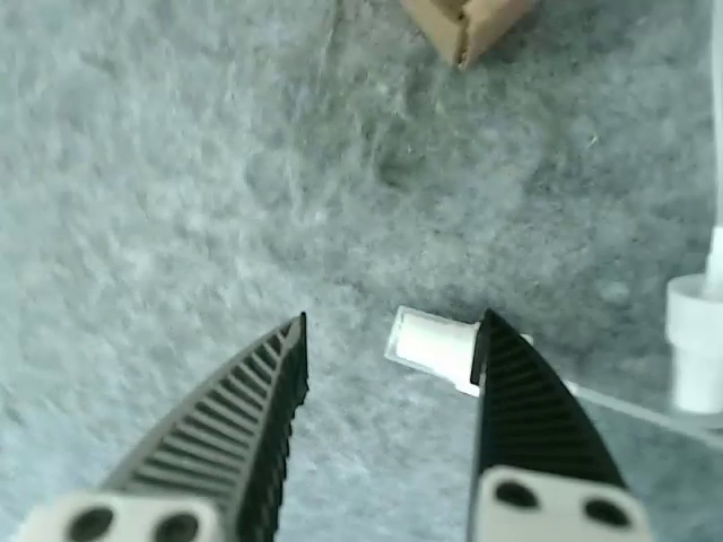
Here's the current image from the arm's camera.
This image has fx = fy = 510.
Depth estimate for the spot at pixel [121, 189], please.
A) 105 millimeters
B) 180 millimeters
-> B
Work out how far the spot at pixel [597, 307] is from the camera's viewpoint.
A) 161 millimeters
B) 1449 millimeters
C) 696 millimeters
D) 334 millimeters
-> A
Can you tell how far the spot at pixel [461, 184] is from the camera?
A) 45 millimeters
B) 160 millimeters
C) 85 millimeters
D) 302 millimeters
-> B
